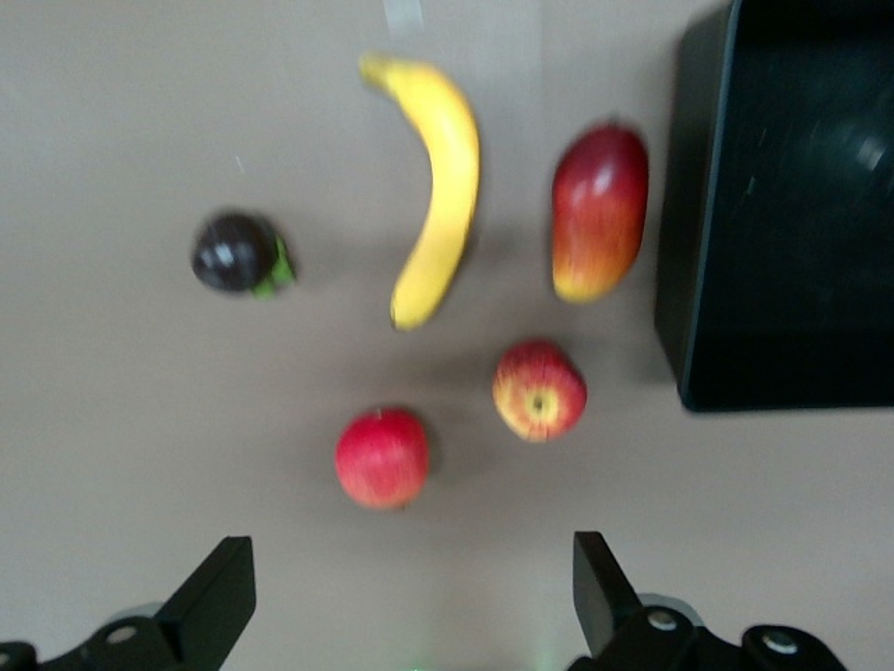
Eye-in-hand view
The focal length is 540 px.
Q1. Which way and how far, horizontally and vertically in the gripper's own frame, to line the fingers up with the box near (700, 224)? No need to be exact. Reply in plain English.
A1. To center the box near (700, 224) on the tool axis, the gripper moves 15 cm right and 12 cm up.

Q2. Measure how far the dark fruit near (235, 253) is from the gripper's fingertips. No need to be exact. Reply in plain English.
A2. The distance from the fingertips to the dark fruit near (235, 253) is 28 cm.

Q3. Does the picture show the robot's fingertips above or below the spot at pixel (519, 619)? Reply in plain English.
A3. In the picture, the robot's fingertips are above the spot at pixel (519, 619).

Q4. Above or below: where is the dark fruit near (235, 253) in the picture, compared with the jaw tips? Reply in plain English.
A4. The dark fruit near (235, 253) appears above the jaw tips in the picture.

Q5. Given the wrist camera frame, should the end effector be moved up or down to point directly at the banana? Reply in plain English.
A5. In the camera picture, the vertical way to aim at the banana is up.

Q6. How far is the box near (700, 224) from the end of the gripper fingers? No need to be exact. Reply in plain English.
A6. The box sits 24 cm from the gripper's fingertips.

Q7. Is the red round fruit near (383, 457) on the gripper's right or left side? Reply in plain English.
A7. In this image, the red round fruit near (383, 457) sits on the gripper's left.

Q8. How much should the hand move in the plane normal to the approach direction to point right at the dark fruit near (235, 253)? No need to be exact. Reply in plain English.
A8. Aligning the claw with the dark fruit near (235, 253) in the end effector's frame takes 14 cm left and 10 cm up.

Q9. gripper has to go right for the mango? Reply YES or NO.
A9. YES.

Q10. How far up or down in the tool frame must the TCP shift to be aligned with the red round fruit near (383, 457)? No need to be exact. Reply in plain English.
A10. For the arm to point straight at the red round fruit near (383, 457), its up/down shift in the gripper frame is 5 cm down.

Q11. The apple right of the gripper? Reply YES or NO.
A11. YES.

